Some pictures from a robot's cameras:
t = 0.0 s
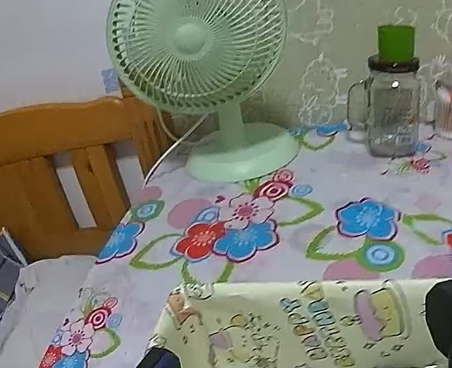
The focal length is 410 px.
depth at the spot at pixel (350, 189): 49.9 centimeters
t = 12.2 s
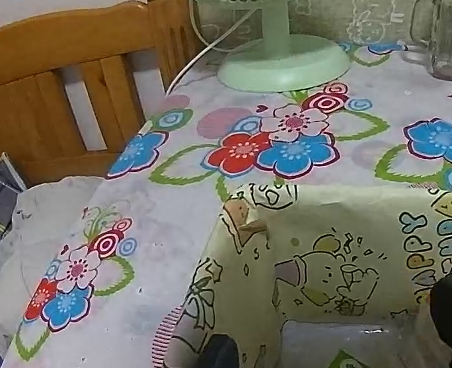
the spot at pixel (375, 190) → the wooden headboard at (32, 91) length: 78.2 centimeters
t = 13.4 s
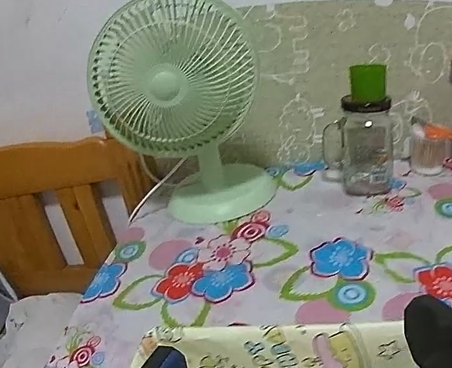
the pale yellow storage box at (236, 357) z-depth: 25.2 centimeters
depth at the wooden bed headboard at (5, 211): 86.2 centimeters
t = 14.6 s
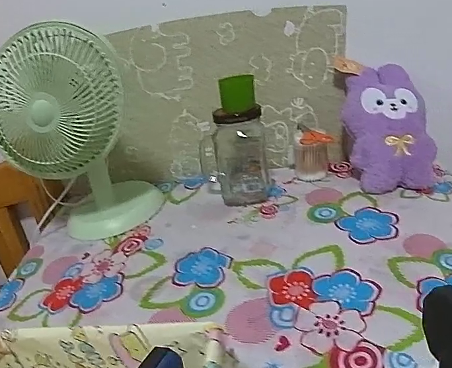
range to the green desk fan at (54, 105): 48.6 centimeters
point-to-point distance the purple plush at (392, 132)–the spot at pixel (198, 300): 37.4 centimeters
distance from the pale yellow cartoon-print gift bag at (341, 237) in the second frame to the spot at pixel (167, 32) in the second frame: 53.6 centimeters
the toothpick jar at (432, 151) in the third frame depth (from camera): 58.6 centimeters
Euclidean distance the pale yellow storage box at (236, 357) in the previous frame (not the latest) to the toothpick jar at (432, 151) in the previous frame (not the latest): 49.2 centimeters
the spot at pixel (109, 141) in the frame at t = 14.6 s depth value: 54.9 centimeters
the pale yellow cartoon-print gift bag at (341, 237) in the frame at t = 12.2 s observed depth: 16.8 centimeters
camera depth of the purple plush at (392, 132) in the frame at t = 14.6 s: 57.2 centimeters
